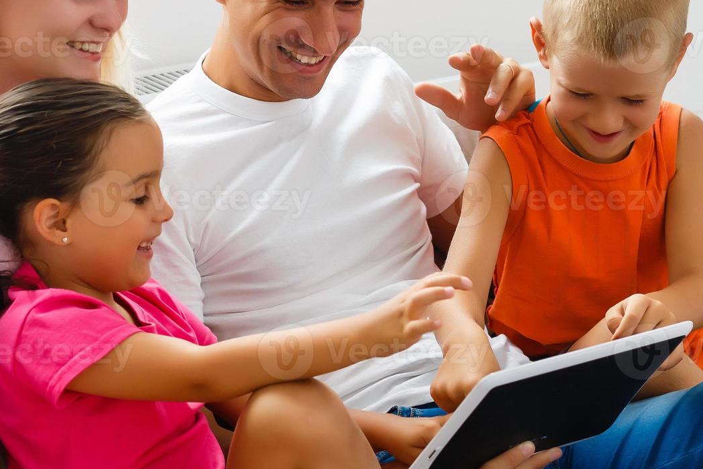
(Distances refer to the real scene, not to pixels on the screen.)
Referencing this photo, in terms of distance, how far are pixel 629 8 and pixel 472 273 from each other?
0.41 m

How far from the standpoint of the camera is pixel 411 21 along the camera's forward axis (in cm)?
241

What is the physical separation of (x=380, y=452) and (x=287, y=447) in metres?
0.26

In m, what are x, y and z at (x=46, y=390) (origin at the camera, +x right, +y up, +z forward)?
(-0.32, -0.16, 1.08)

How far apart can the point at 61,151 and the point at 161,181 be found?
0.30 meters

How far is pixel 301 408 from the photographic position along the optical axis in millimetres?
1120

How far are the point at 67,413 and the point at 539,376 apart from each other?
0.51 meters

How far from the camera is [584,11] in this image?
1376 millimetres

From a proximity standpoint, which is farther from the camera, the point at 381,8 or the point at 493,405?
the point at 381,8

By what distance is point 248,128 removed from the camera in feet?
4.99

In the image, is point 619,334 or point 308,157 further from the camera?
point 308,157

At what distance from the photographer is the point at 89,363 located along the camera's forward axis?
1072mm

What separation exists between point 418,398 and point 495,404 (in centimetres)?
31

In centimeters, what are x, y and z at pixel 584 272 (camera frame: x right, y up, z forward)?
(33, -5, 150)

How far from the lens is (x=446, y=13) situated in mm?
2447

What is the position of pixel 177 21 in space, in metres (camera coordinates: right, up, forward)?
(-0.36, 0.44, 2.12)

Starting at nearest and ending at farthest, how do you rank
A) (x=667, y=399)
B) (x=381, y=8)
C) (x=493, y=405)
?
(x=493, y=405)
(x=667, y=399)
(x=381, y=8)

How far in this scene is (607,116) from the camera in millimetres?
1393

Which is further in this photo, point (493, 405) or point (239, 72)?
point (239, 72)

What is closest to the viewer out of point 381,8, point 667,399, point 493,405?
point 493,405

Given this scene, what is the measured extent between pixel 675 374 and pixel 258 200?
24.8 inches

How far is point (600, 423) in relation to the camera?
4.33 feet

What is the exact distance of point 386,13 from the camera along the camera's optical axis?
2.38 meters
